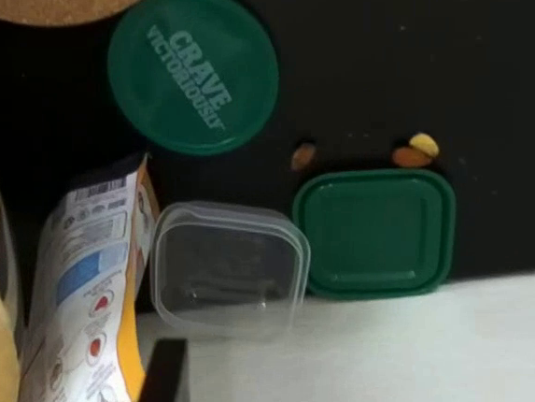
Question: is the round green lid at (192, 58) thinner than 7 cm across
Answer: No.

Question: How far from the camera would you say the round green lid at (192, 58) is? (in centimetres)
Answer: 35.0

